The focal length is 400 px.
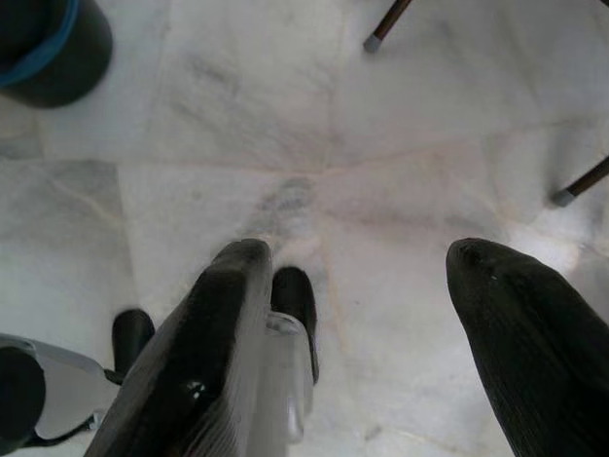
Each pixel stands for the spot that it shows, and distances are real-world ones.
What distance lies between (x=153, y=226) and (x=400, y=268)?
42.1 cm

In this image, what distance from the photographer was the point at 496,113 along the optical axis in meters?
0.651

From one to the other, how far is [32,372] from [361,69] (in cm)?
59.7

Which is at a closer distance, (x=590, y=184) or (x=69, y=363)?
(x=69, y=363)

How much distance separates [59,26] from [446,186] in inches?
25.17

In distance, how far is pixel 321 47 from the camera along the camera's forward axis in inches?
25.86

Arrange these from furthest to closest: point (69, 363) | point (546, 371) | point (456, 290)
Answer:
point (69, 363) → point (456, 290) → point (546, 371)

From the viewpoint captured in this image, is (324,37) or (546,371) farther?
(324,37)

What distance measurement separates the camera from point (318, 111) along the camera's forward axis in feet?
2.155

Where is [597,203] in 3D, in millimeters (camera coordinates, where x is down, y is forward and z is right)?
(-42, 655, 484)

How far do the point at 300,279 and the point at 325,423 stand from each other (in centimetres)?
24.2

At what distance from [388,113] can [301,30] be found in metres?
0.202

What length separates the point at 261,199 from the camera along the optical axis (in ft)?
2.193

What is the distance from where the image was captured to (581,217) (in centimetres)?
65.7

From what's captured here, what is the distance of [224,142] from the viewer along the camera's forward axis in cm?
67.2

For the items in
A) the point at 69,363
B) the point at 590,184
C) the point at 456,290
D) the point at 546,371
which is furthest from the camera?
the point at 590,184

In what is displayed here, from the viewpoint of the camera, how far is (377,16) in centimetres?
65.2

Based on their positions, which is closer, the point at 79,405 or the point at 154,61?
the point at 79,405

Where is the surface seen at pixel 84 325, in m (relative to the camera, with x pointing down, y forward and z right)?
(0.164, 0.668, -0.373)

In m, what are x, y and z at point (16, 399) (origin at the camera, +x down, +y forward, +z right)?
(0.136, 0.317, -0.230)

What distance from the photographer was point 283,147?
668 millimetres

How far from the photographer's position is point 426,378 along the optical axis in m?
0.658

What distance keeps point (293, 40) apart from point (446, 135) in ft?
0.985
